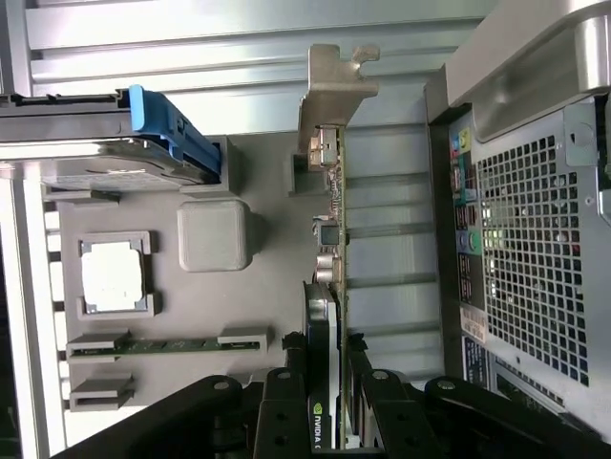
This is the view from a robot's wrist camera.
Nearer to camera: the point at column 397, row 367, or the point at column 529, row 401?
The point at column 529, row 401
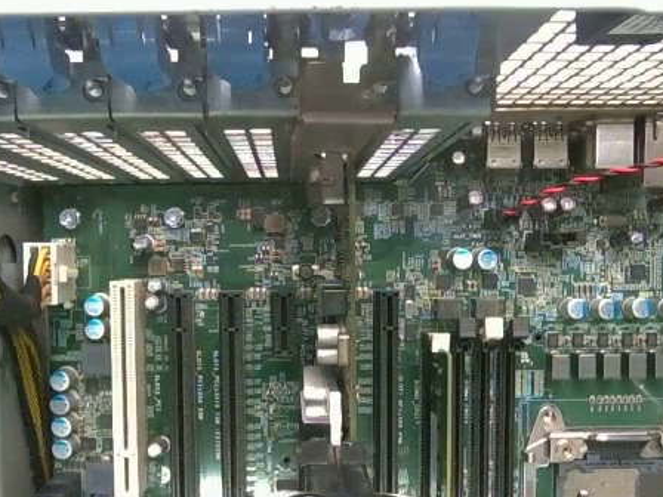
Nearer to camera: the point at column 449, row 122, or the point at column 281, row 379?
The point at column 449, row 122
